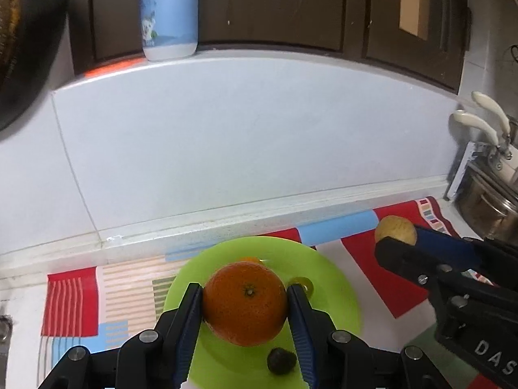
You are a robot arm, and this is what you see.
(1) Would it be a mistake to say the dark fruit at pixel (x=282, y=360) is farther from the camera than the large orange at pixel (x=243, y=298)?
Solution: no
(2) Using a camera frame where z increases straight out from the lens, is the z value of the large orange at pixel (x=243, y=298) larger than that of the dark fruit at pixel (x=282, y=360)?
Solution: no
